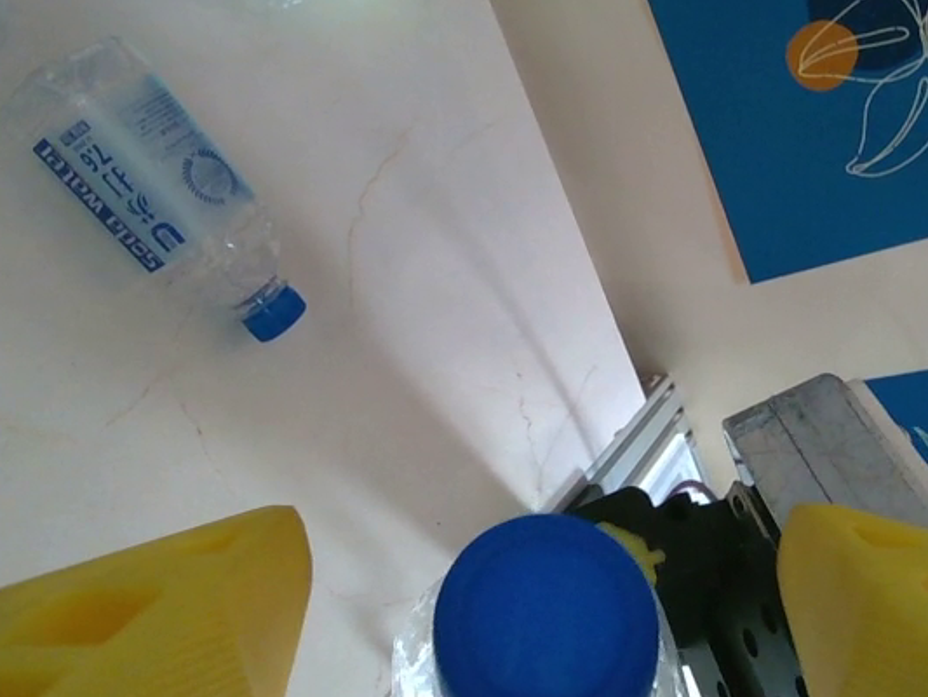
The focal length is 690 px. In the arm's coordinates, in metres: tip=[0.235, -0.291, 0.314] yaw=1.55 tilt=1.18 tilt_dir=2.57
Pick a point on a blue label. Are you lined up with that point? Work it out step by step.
Blue label: pixel (46, 150)
Where the gripper would land if it went straight down: left of the image
Gap right in the image ≈ -0.021 m (measured in the arm's xy plane; from this camera angle, the point appears right of the landing spot)
Gap up in the image ≈ 0.189 m
Image right, in the arm's axes = (cos(yaw), sin(yaw)) = (cos(1.55), sin(1.55)) = (0.021, 1.000)
Image up, in the arm's axes = (-sin(yaw), cos(yaw)) = (-1.000, 0.021)
Move = gap right × image right + gap up × image up = -0.021 × (0.021, 1.000) + 0.189 × (-1.000, 0.021) = (-0.189, -0.017) m
Goal = tip + move = (0.235, -0.291) + (-0.189, -0.017) = (0.046, -0.308) m
Length of the move = √((-0.189)² + (-0.017)²) = 0.190 m
Lined up (within 0.02 m)? 0.190 ≥ 0.02, so no
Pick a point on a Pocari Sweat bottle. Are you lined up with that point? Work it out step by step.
Pocari Sweat bottle: pixel (96, 115)
Where the gripper would land if it went straight down: left of the image
Gap right in the image ≈ -0.015 m (measured in the arm's xy plane; from this camera angle, the point appears right of the landing spot)
Gap up in the image ≈ 0.193 m
Image right, in the arm's axes = (cos(yaw), sin(yaw)) = (cos(1.55), sin(1.55)) = (0.021, 1.000)
Image up, in the arm's axes = (-sin(yaw), cos(yaw)) = (-1.000, 0.021)
Move = gap right × image right + gap up × image up = -0.015 × (0.021, 1.000) + 0.193 × (-1.000, 0.021) = (-0.193, -0.011) m
Goal = tip + move = (0.235, -0.291) + (-0.193, -0.011) = (0.042, -0.302) m
Length of the move = √((-0.193)² + (-0.011)²) = 0.193 m
Lined up (within 0.02 m)? 0.193 ≥ 0.02, so no
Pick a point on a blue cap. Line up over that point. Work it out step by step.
Blue cap: pixel (277, 312)
Where the gripper would land if it went straight down: left of the image
Gap right in the image ≈ 0.097 m
Gap up in the image ≈ 0.140 m
Image right, in the arm's axes = (cos(yaw), sin(yaw)) = (cos(1.55), sin(1.55)) = (0.021, 1.000)
Image up, in the arm's axes = (-sin(yaw), cos(yaw)) = (-1.000, 0.021)
Move = gap right × image right + gap up × image up = 0.097 × (0.021, 1.000) + 0.140 × (-1.000, 0.021) = (-0.138, 0.100) m
Goal = tip + move = (0.235, -0.291) + (-0.138, 0.100) = (0.097, -0.191) m
Length of the move = √((-0.138)² + 0.100²) = 0.170 m
Lined up already (within 0.02 m)? 0.170 ≥ 0.02, so no
